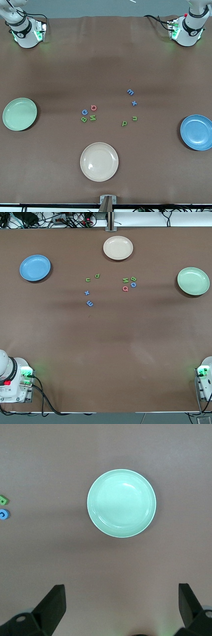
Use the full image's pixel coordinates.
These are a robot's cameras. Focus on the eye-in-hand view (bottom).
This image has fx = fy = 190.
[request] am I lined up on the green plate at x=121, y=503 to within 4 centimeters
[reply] No.
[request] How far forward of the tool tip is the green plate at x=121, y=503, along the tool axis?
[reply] Something like 0.42 meters.
